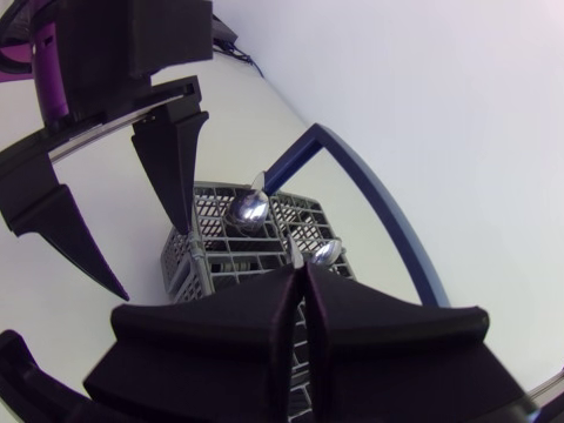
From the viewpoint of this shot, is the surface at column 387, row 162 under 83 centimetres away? Yes.
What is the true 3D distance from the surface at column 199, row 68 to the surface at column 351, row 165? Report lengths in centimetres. Roughly 60.1 centimetres.
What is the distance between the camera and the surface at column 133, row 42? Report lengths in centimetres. Roughly 6.5 centimetres.
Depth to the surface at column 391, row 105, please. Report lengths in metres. Roughly 0.586 metres.
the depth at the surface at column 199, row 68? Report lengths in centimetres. Roughly 58.8 centimetres.
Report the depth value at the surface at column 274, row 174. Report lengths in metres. Roughly 0.191 metres.
